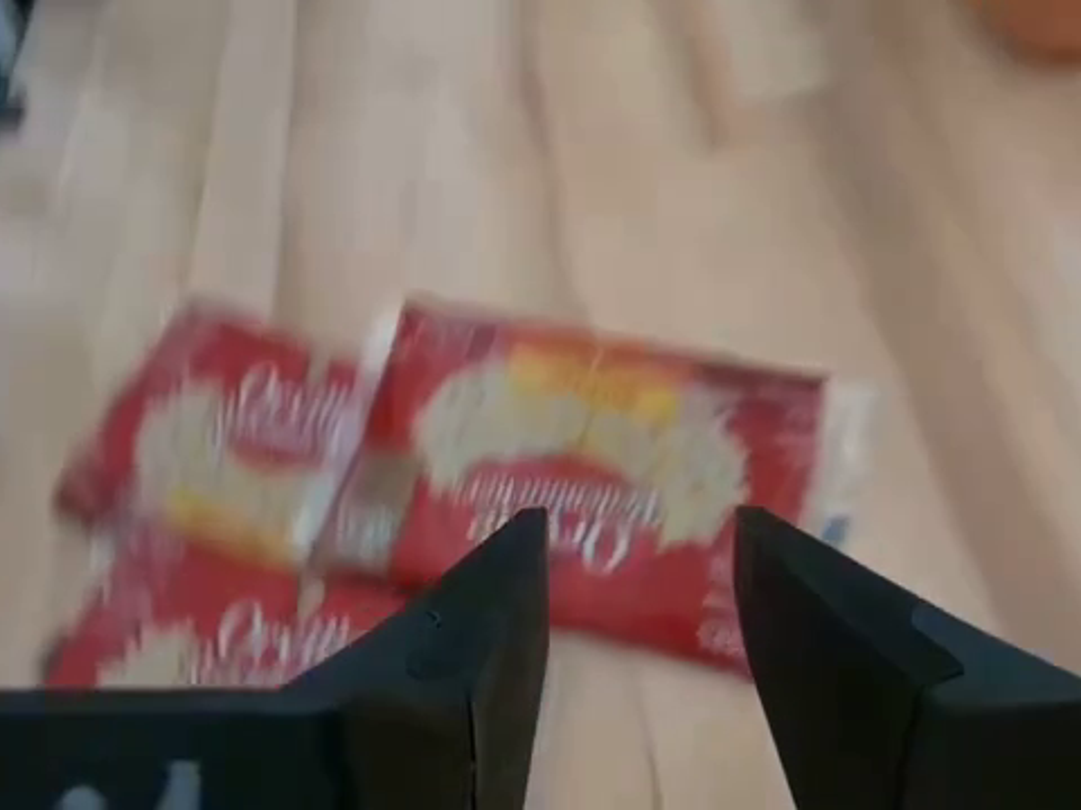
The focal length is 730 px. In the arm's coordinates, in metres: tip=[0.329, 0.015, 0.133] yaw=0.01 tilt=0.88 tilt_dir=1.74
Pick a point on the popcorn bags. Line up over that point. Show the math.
Popcorn bags: at (586, 460)
Spot straight below the gripper: (693, 683)
Offset right in the picture ≈ -0.030 m
Offset up in the picture ≈ 0.069 m
Picture right, in the arm's axes = (cos(yaw), sin(yaw)) = (cos(0.01), sin(0.01)) = (1.000, 0.010)
Picture up, in the arm's axes = (-sin(yaw), cos(yaw)) = (-0.010, 1.000)
Move = offset right × picture right + offset up × picture up = -0.030 × (1.000, 0.010) + 0.069 × (-0.010, 1.000) = (-0.031, 0.069) m
Target = tip + move = (0.329, 0.015) + (-0.031, 0.069) = (0.298, 0.084) m
Length of the move = √((-0.031)² + 0.069²) = 0.076 m
Already lined up (within 0.02 m)? 0.076 ≥ 0.02, so no
